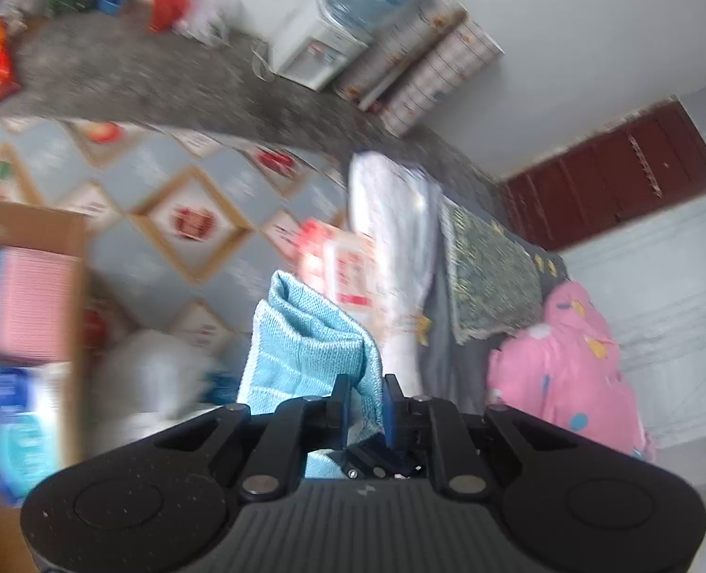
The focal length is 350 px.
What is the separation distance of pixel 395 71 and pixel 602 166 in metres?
1.785

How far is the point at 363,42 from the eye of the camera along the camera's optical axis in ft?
4.024

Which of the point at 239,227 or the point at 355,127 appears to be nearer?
the point at 239,227

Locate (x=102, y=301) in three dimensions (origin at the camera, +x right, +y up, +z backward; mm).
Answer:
(-268, -12, -304)

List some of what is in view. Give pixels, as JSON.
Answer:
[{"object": "cardboard box", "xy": [47, 244]}]

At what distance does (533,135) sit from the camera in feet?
7.088

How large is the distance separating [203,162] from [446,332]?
1.540 feet

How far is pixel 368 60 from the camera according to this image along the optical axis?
55.07 inches

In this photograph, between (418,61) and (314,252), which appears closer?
(314,252)

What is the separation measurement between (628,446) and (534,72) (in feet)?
6.428

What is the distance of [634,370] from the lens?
1822 mm

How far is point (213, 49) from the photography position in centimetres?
112.8

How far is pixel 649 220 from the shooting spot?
1802mm

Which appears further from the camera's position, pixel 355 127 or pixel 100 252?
pixel 355 127

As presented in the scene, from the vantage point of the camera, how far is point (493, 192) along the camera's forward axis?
2585 millimetres

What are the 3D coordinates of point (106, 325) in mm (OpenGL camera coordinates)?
(-259, -37, -301)

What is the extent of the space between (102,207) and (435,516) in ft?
1.439

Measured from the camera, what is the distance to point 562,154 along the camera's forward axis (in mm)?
2317
